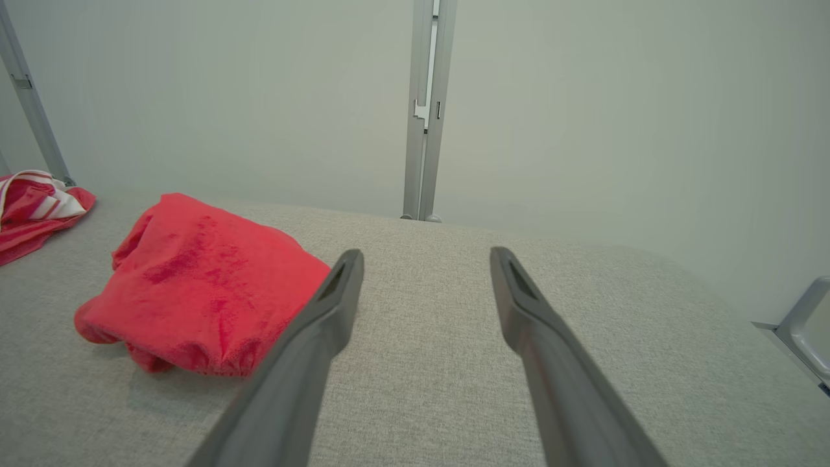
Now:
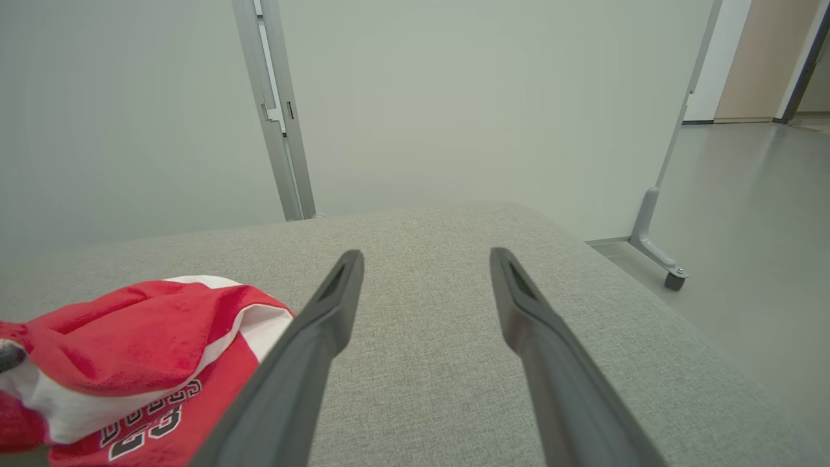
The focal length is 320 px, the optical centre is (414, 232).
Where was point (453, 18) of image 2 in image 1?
[637, 41]
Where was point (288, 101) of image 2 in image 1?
[438, 101]
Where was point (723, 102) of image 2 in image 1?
out of view
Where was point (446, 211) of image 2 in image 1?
[594, 253]
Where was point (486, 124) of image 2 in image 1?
[641, 161]
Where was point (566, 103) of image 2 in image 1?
[747, 157]
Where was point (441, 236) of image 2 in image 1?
[593, 282]
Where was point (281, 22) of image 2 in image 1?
[454, 24]
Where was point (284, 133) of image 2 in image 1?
[425, 131]
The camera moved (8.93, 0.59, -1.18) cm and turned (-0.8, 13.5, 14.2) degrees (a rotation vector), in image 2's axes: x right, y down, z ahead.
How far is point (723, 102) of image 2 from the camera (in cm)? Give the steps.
In image 1: out of view, so can't triangulate
Depth by eye ≈ 271.8 cm
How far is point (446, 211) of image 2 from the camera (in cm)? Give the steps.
In image 1: (594, 253)
Lens distortion: small
Corrected for the turn = (594, 253) rotated by (0.8, -13.5, -14.2) degrees = (505, 215)
Shift in x = 505 − 446 = 59 px
Pixels from centre = 505 − 414 = 91 px
Depth = (focal length × move right − pixels from centre × move ahead) / shift = (320 × 8.93 − 91 × (-1.18)) / 59 = (2857.6 − (-107.38)) / 59 = 2964.98 / 59 = 50.3 cm
